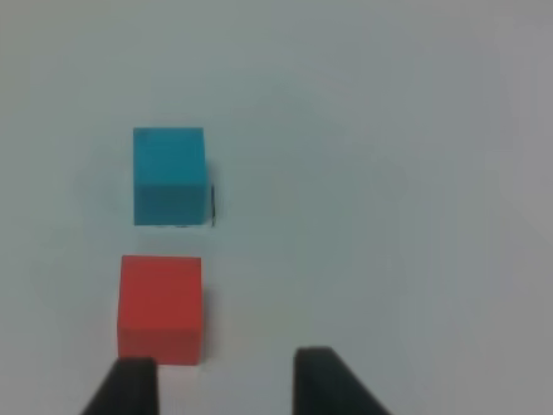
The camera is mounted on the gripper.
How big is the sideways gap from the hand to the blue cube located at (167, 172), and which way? 0.8 cm to the left
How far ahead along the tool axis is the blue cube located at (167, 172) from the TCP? 29.1 cm
